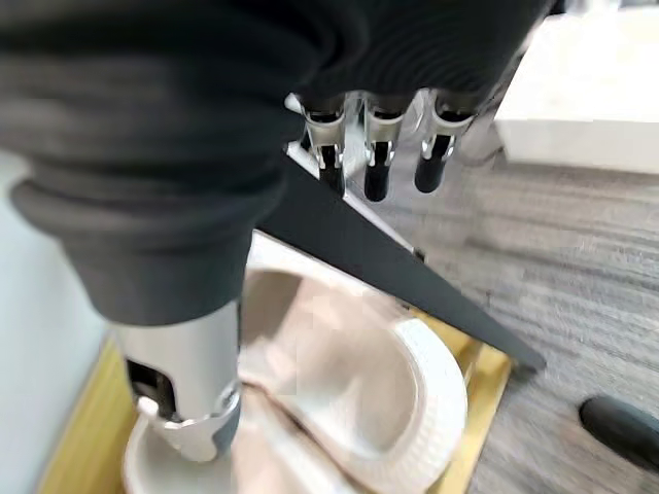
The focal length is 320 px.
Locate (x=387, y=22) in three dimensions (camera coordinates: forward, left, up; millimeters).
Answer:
(55, -12, 40)

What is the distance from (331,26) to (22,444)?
0.39 m

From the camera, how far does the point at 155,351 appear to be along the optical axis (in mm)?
65

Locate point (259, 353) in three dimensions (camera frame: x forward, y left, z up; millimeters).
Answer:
(222, 37, -63)

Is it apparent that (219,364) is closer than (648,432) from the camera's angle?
Yes

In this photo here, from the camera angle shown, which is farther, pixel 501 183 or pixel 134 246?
pixel 501 183

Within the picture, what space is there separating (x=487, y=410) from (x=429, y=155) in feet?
1.51

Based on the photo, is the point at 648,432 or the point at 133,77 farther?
the point at 648,432

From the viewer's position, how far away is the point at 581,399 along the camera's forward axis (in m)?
0.47

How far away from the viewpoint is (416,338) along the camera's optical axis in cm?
16.8

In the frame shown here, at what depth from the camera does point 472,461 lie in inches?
18.37

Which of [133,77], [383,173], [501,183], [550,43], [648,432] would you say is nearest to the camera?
[133,77]

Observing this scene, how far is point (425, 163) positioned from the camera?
0.15 m

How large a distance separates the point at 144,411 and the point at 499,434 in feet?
1.98

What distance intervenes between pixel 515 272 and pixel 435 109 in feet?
1.84

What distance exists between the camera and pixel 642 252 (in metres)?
0.48

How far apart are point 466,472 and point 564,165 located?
0.55 metres

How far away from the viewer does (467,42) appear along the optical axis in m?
0.06

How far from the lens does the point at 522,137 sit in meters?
0.57

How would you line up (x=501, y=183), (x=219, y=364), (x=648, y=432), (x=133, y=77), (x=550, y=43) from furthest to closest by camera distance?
(x=501, y=183) → (x=550, y=43) → (x=648, y=432) → (x=219, y=364) → (x=133, y=77)

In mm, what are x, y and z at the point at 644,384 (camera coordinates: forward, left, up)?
(438, -454, -169)

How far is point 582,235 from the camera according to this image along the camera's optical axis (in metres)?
0.54

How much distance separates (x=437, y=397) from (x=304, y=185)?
120 mm
